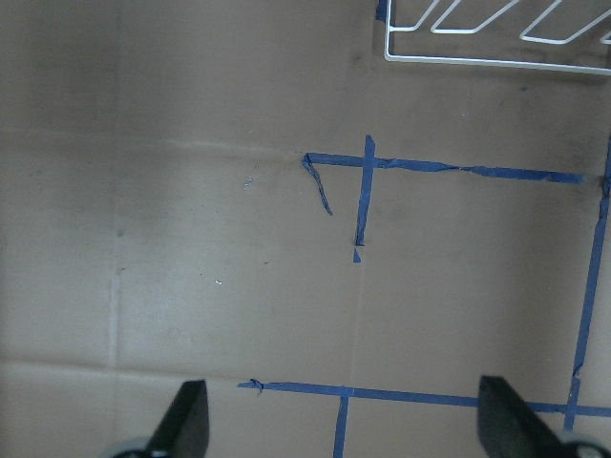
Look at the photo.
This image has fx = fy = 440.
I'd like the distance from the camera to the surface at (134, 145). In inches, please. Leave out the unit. 17.5
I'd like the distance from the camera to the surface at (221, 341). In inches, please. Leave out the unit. 18.4
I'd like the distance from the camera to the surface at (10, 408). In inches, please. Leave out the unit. 18.9
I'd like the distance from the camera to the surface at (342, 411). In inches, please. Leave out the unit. 18.6
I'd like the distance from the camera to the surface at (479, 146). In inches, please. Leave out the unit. 17.3
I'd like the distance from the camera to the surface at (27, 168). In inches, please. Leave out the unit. 17.7
